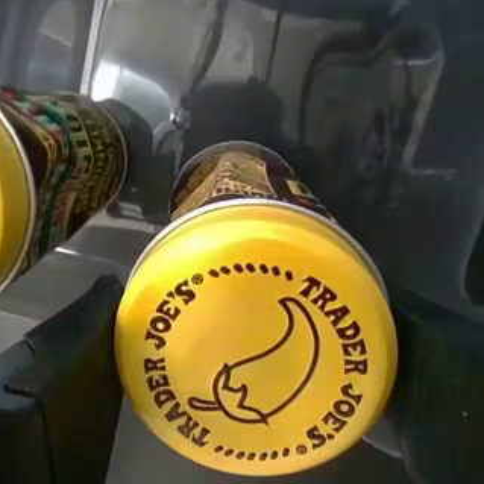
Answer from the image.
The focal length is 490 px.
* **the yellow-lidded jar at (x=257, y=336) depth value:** 8 centimeters
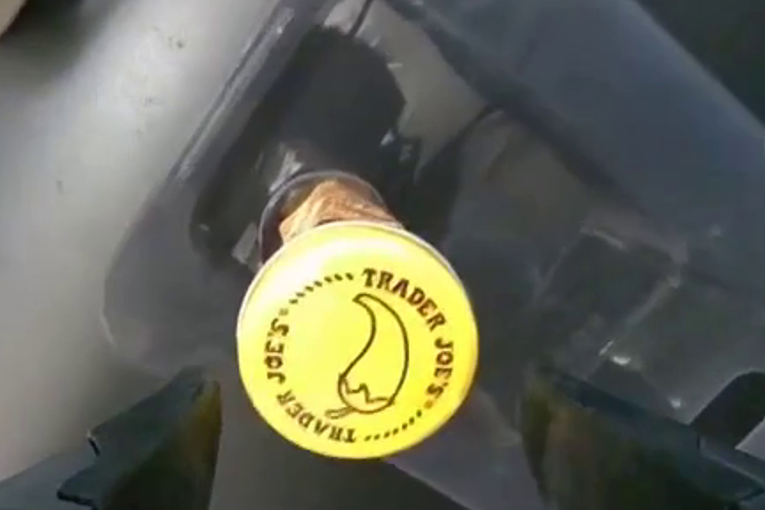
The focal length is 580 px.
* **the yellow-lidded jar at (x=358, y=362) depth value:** 11 centimeters
